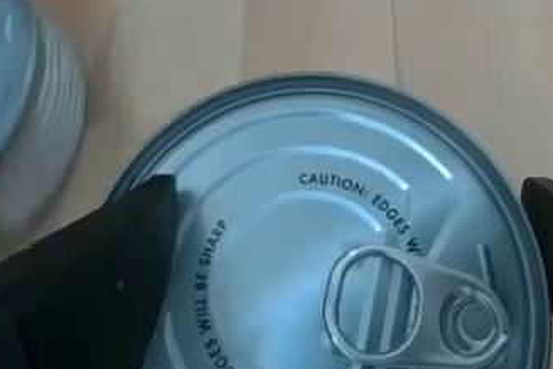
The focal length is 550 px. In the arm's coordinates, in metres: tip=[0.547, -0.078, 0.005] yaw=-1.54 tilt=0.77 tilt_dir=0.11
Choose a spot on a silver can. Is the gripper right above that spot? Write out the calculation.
Silver can: at (331, 263)
Spot straight below the gripper: (359, 203)
Offset right in the image ≈ -0.006 m
Offset up in the image ≈ -0.013 m
Image right, in the arm's axes = (cos(yaw), sin(yaw)) = (cos(-1.54), sin(-1.54)) = (0.031, -1.000)
Image up, in the arm's axes = (-sin(yaw), cos(yaw)) = (1.000, 0.031)
Move = offset right × image right + offset up × image up = -0.006 × (0.031, -1.000) + (-0.013) × (1.000, 0.031) = (-0.013, 0.006) m
New position = tip + move = (0.547, -0.078) + (-0.013, 0.006) = (0.534, -0.072) m
Distance to move = √((-0.013)² + 0.006²) = 0.014 m
Lined up (within 0.02 m)? 0.014 < 0.02, so yes
